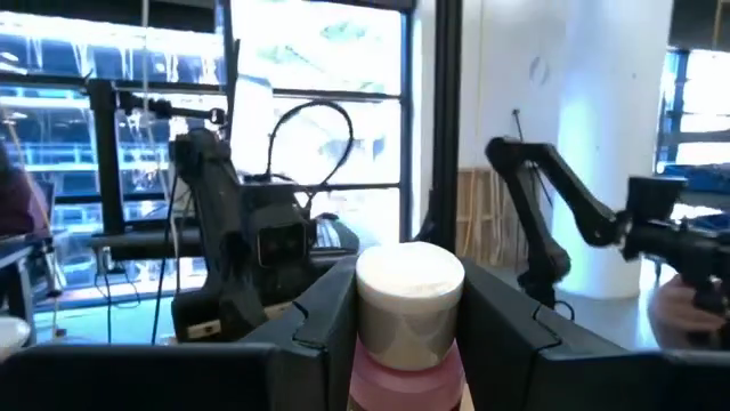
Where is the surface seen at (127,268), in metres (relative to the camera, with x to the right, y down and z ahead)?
(-0.640, 0.158, 0.971)

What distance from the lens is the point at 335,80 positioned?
326.6 cm

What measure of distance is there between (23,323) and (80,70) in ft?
9.822

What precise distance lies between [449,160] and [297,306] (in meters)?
0.570

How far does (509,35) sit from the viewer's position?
325.7cm

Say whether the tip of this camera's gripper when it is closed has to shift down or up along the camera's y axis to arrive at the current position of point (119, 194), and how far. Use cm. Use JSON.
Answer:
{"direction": "up", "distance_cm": 5.7}

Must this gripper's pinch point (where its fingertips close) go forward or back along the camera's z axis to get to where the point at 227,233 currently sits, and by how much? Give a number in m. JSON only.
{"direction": "forward", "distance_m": 0.317}

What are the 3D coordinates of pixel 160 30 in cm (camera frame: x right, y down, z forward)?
(-157.5, -135.2, 276.4)

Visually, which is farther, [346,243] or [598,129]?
[598,129]

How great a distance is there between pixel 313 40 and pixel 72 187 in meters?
2.200

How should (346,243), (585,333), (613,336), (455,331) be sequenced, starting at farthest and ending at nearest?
(613,336)
(346,243)
(455,331)
(585,333)

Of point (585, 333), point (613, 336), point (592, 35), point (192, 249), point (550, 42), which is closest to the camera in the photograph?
point (585, 333)

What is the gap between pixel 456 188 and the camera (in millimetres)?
632

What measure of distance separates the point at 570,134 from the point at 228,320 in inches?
125.39

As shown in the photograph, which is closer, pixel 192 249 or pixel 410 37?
pixel 192 249

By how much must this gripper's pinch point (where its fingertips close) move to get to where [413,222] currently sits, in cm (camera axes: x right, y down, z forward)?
(41.9, 10.4, 342.4)

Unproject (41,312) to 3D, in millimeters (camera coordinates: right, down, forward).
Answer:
(-1581, 498, 1767)

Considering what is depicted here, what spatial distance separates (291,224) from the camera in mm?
328

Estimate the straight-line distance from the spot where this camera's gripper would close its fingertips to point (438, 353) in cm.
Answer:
2.8

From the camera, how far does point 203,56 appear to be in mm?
2889

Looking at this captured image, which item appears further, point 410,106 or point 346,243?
point 410,106

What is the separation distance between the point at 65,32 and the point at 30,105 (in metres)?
0.572

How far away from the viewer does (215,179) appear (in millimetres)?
510

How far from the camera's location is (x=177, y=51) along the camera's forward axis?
2829 millimetres

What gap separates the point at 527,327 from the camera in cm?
6.5

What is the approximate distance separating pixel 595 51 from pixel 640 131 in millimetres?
666

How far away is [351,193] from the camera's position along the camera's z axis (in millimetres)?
3452
